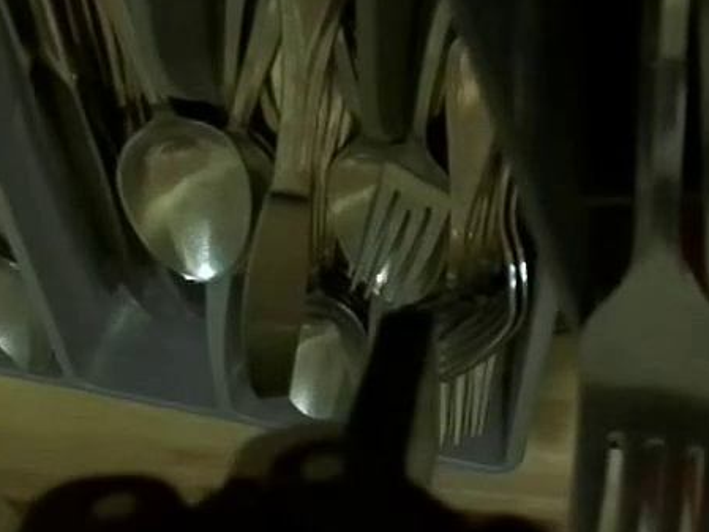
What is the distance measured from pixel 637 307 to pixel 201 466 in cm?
50.6

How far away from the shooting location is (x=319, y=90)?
35.6 cm

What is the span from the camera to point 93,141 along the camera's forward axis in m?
0.398

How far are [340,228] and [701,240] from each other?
239mm

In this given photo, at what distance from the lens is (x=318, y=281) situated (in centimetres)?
43.5

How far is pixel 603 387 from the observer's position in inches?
6.88

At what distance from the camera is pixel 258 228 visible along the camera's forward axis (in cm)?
40.1

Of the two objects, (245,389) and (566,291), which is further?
(245,389)

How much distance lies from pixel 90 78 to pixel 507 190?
13.8 centimetres

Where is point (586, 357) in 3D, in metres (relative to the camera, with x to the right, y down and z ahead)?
(0.036, 0.014, 0.175)

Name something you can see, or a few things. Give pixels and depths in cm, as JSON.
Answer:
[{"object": "fork", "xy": [665, 351], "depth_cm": 16.9}]

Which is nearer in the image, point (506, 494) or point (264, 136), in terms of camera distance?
point (264, 136)

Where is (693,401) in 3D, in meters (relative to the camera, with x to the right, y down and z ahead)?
(0.051, 0.020, 0.169)

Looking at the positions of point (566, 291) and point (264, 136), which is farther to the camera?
point (264, 136)

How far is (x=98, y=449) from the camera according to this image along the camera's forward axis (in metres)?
0.660

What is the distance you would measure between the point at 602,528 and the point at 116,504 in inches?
3.75

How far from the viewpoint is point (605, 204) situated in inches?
6.61

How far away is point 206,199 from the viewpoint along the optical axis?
0.386 metres
